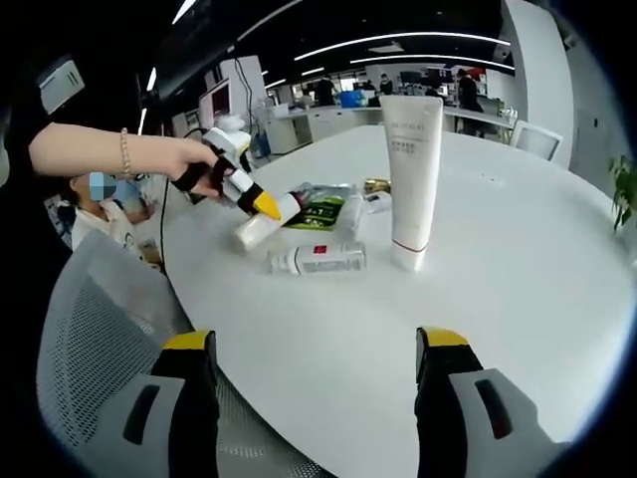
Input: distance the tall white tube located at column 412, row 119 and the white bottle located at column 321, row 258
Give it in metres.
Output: Approximately 0.176 m
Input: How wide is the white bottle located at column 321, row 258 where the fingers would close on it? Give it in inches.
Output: Approximately 1.3 in
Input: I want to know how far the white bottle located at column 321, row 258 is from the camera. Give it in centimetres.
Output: Approximately 24.4 cm
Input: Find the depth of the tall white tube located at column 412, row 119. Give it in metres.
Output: Approximately 0.142 m
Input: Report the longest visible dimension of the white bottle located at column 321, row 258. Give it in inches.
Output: Approximately 4.7 in
